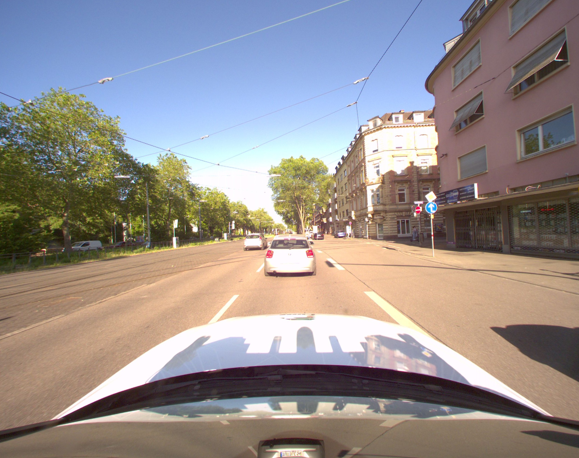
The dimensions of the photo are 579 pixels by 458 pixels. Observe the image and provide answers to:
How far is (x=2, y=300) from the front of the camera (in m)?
5.79

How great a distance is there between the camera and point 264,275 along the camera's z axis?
7294 mm

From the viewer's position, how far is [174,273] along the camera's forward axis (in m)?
8.59

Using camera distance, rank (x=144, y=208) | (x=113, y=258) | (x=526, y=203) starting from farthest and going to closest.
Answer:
(x=144, y=208), (x=113, y=258), (x=526, y=203)

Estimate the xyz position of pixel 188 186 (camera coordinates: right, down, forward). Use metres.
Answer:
(-20.19, -8.47, 45.09)

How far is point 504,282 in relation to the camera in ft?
20.0

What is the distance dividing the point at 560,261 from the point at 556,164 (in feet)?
13.7

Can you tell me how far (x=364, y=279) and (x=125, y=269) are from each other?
1049cm

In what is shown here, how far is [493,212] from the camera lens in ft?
42.2

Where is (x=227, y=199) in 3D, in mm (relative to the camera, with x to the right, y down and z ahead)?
(-21982, -10346, 79547)

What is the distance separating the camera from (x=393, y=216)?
98.9 ft

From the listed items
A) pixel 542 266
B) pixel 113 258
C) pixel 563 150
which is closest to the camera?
pixel 542 266

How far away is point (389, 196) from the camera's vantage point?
30.2 meters

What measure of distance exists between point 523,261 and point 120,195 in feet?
139

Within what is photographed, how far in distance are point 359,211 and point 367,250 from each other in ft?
78.0

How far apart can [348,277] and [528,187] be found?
1092cm

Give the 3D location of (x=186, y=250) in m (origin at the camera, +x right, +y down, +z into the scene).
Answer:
(-10.67, 2.18, 23.26)

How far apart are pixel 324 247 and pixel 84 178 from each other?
28.6 metres

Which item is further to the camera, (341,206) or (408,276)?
(341,206)

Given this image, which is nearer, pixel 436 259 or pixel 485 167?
pixel 436 259

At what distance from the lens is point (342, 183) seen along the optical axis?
50122 millimetres

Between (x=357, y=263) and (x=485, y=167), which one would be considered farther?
(x=485, y=167)

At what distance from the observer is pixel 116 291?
611 cm
